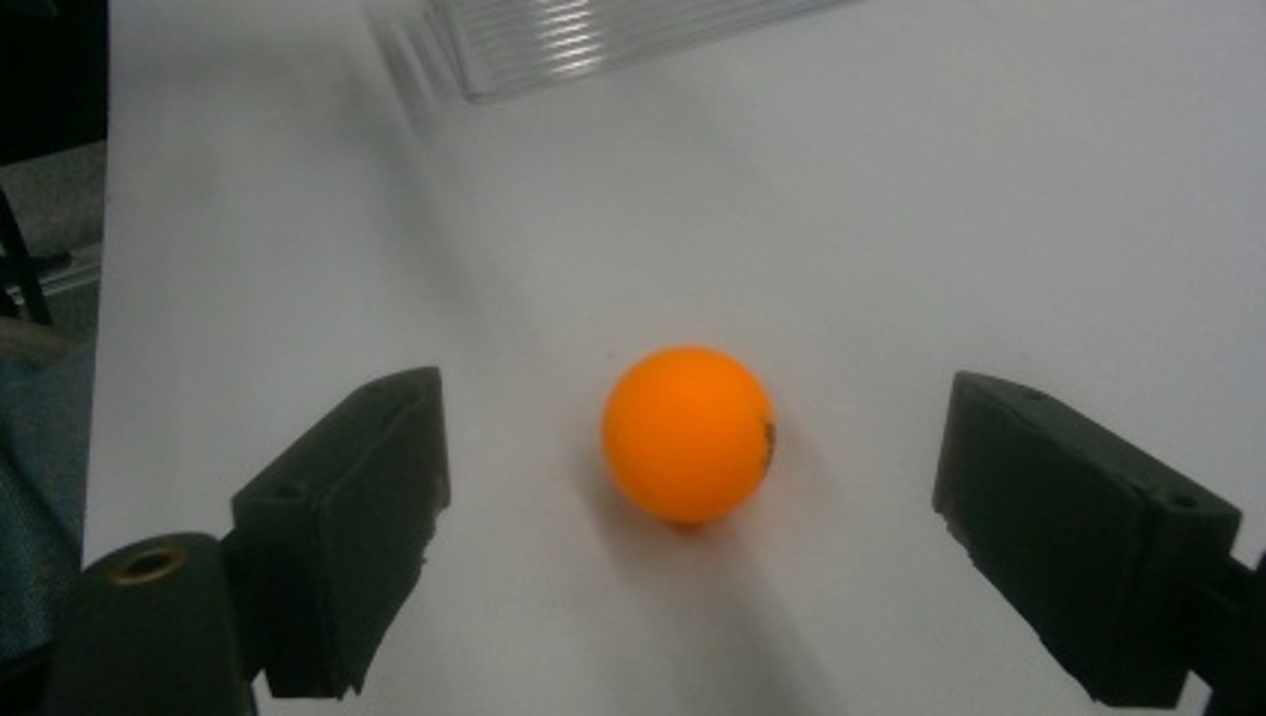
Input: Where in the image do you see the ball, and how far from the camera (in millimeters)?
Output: x=688, y=434, 137 millimetres
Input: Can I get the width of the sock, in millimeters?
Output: Not in this picture.
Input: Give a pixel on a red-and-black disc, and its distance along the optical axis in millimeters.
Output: Not in this picture.
